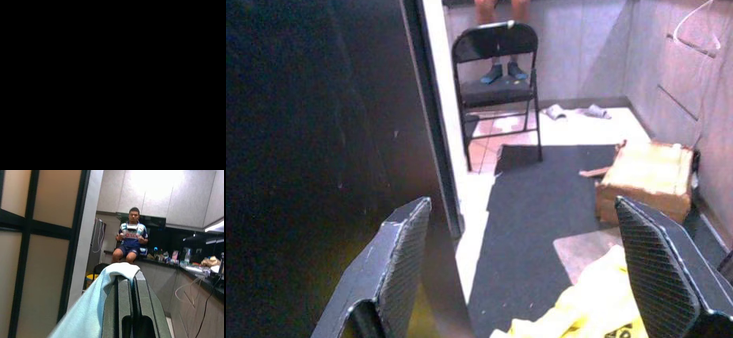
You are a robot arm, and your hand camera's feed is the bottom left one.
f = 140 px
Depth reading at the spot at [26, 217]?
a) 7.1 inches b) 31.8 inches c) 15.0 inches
b

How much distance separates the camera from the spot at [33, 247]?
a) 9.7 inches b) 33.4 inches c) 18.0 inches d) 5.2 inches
b

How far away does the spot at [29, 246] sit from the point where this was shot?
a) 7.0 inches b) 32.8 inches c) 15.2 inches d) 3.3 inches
b

